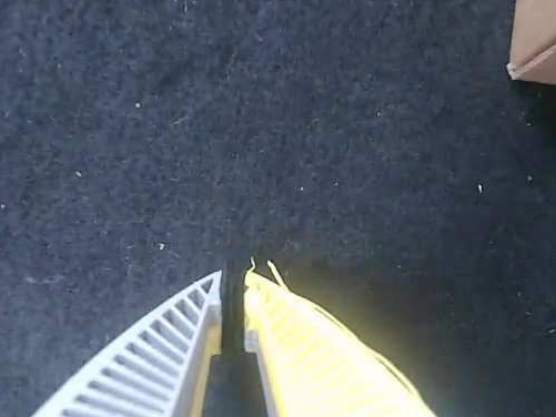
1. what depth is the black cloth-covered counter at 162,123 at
15.1 cm.
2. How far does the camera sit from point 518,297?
14.3 cm.
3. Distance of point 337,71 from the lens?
15.1 cm.
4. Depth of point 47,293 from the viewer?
14.5 cm.
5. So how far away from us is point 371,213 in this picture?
14.6 cm.
